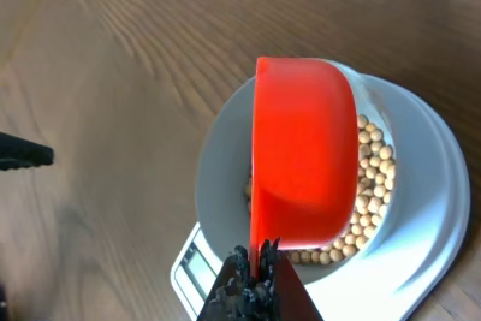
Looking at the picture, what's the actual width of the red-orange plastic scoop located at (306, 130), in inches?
1.2in.
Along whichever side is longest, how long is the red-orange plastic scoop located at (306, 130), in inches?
2.2in.
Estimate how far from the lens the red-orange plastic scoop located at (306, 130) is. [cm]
10.7cm.
